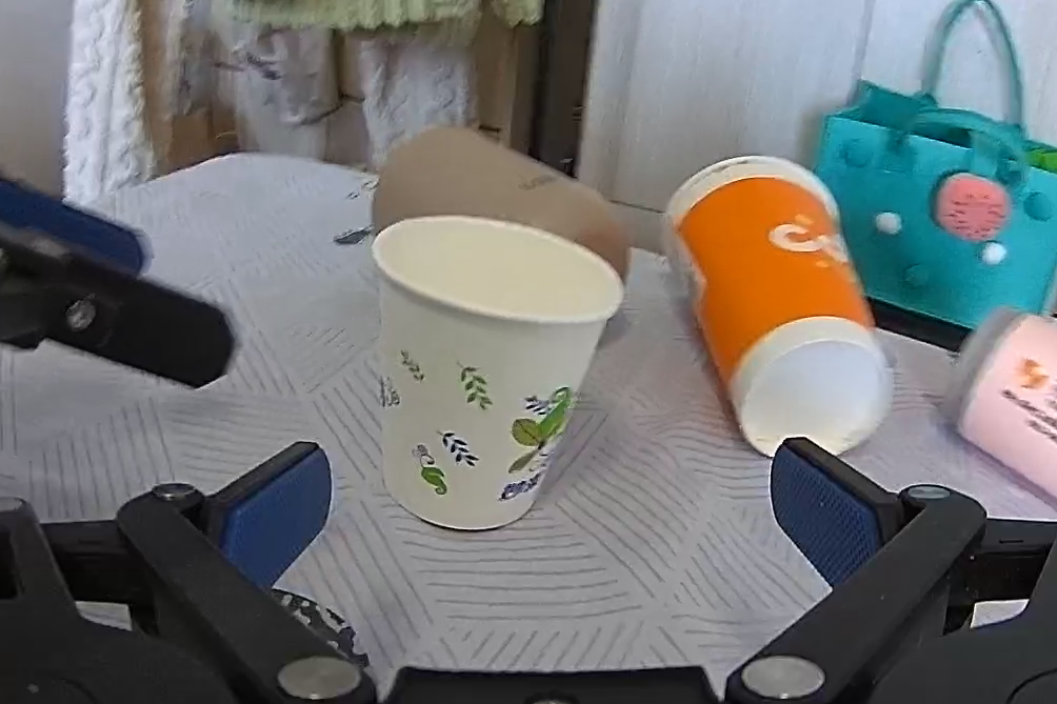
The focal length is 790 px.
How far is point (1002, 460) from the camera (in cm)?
29.1
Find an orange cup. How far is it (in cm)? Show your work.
Location: (758, 250)
Edges: (702, 333), (858, 281)
Apparent size = √((858 - 702)² + (333 - 281)²) = 164 px
Physical size ≈ 6.9 cm
Distance = focal length × physical size / apparent size = 790 × 6.9 / 164 = 33.2 cm
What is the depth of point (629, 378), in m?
0.336
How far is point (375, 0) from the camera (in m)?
0.778
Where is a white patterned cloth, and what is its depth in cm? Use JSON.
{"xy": [653, 555], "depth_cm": 24.1}
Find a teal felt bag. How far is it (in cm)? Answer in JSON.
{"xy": [957, 213], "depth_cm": 72.3}
